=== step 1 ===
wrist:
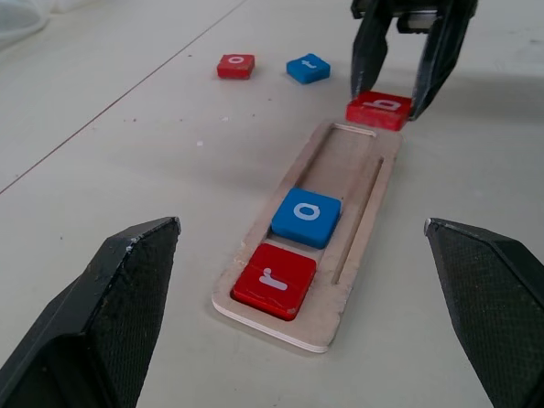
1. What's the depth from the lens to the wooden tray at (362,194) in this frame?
It's about 21.8 centimeters away.
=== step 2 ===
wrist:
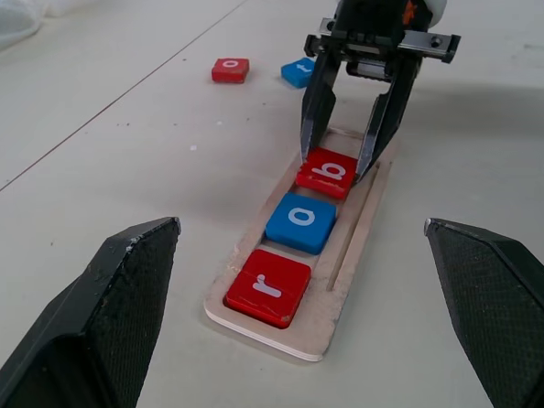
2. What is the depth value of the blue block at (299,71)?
I'd say 32.8 centimeters.
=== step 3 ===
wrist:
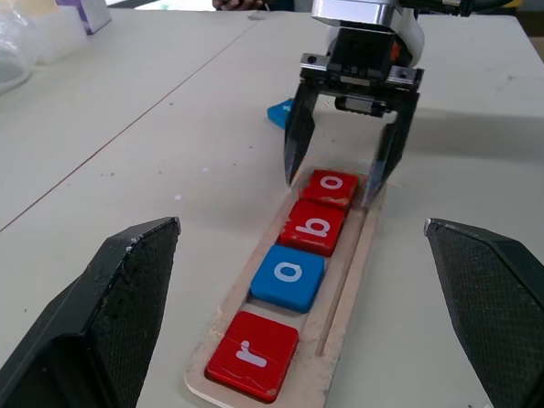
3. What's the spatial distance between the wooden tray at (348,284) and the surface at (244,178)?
Roughly 11.9 centimeters in a straight line.
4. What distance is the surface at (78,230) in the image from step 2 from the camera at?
20.9 centimeters or so.
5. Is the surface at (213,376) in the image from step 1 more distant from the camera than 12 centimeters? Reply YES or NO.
YES.
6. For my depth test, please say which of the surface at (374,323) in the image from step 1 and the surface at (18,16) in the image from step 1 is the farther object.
It would be the surface at (18,16) in the image from step 1.
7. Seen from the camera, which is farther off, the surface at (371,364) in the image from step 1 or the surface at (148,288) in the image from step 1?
It's the surface at (371,364) in the image from step 1.
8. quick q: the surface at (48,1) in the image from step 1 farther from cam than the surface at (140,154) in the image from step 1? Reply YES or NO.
YES.
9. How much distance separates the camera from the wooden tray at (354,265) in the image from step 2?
18.3 centimeters, roughly.
